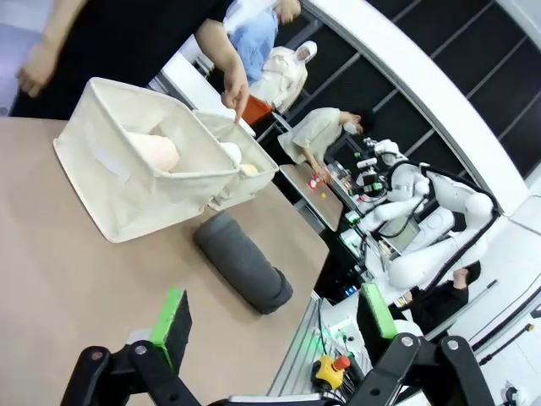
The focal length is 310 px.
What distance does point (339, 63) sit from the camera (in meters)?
3.912

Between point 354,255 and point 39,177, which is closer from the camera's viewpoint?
point 39,177

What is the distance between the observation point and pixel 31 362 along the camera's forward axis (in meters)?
0.198

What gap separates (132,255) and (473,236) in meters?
0.915

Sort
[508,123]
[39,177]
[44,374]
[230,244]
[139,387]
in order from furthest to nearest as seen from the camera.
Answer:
[508,123], [230,244], [39,177], [44,374], [139,387]

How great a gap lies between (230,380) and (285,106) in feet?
10.871

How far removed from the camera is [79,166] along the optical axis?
0.401m

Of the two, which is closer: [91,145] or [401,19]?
[91,145]

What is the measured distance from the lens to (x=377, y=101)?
389.0cm

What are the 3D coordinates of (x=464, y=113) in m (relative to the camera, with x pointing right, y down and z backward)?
(2.614, -1.262, -3.400)

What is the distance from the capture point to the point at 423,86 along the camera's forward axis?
11.485ft

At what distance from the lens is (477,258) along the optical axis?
2.697 feet

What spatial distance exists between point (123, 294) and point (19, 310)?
0.475ft

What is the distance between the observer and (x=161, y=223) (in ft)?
1.627

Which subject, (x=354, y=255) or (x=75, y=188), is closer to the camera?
(x=75, y=188)

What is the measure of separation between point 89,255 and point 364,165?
41.25 inches

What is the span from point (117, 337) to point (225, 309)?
0.210 meters

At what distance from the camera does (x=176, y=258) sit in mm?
481

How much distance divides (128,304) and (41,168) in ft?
0.787

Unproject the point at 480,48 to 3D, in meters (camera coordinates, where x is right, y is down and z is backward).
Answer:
(2.926, -2.207, -3.116)

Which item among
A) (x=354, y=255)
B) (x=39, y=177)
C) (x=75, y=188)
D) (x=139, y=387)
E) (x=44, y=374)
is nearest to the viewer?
(x=139, y=387)

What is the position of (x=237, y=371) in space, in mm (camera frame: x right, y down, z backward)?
(-47, 237, -401)

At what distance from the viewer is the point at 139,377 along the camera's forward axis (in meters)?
0.085
